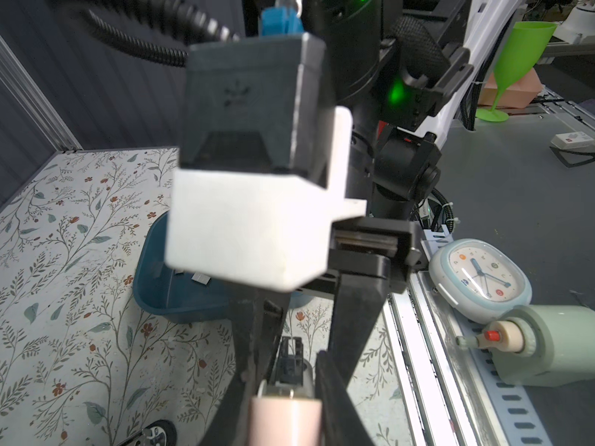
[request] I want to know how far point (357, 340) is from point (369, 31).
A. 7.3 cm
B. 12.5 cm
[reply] B
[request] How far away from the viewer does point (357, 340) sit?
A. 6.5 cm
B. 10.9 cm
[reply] B
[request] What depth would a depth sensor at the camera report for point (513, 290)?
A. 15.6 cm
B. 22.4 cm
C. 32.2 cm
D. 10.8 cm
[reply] C
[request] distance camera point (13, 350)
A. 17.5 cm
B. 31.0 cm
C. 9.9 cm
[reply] B
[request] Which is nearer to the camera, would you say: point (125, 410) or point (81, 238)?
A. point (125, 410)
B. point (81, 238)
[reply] A
